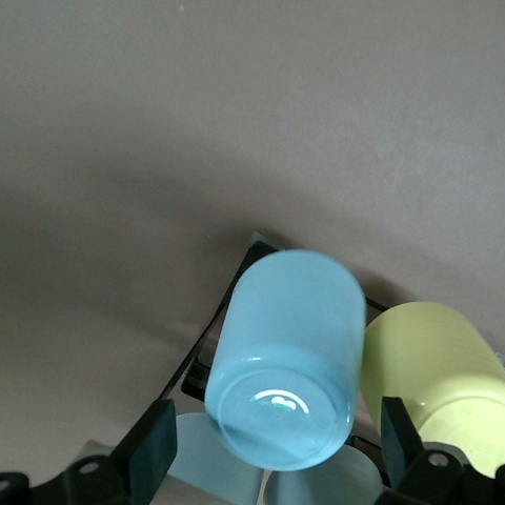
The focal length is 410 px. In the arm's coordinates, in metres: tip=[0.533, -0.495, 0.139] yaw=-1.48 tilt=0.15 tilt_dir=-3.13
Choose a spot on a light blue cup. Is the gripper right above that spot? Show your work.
Light blue cup: at (282, 389)
Spot straight below the gripper: (279, 411)
Offset right in the picture ≈ 0.001 m
Offset up in the picture ≈ 0.014 m
Picture right, in the arm's axes = (cos(yaw), sin(yaw)) = (cos(-1.48), sin(-1.48)) = (0.091, -0.996)
Picture up, in the arm's axes = (-sin(yaw), cos(yaw)) = (0.996, 0.091)
Move = offset right × picture right + offset up × picture up = 0.001 × (0.091, -0.996) + 0.014 × (0.996, 0.091) = (0.014, 0.000) m
Goal = tip + move = (0.533, -0.495) + (0.014, 0.000) = (0.547, -0.495) m
Length of the move = √(0.014² + 0.000²) = 0.014 m
Lined up (within 0.02 m)? 0.014 < 0.02, so yes
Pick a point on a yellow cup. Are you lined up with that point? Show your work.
Yellow cup: at (426, 357)
Spot straight below the gripper: (279, 411)
Offset right in the picture ≈ 0.065 m
Offset up in the picture ≈ 0.009 m
Picture right, in the arm's axes = (cos(yaw), sin(yaw)) = (cos(-1.48), sin(-1.48)) = (0.091, -0.996)
Picture up, in the arm's axes = (-sin(yaw), cos(yaw)) = (0.996, 0.091)
Move = offset right × picture right + offset up × picture up = 0.065 × (0.091, -0.996) + 0.009 × (0.996, 0.091) = (0.015, -0.064) m
Goal = tip + move = (0.533, -0.495) + (0.015, -0.064) = (0.548, -0.559) m
Length of the move = √(0.015² + (-0.064)²) = 0.066 m
Lined up (within 0.02 m)? 0.066 ≥ 0.02, so no
